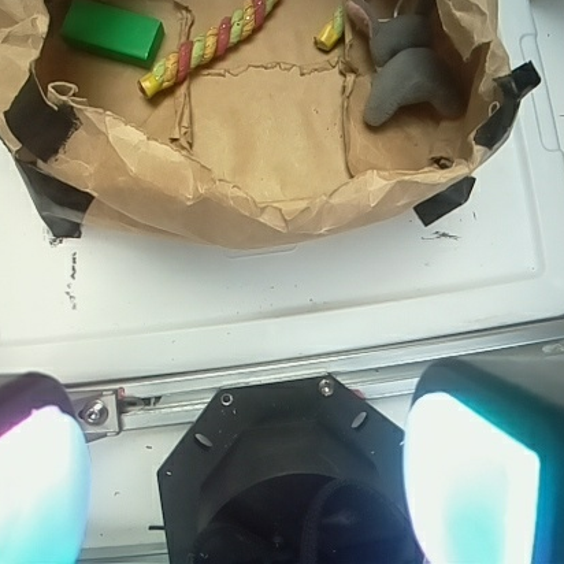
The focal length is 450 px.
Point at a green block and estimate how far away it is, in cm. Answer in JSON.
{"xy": [111, 30], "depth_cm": 28.4}
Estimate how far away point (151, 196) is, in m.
0.174
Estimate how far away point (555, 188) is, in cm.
28.6
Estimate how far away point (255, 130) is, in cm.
29.2
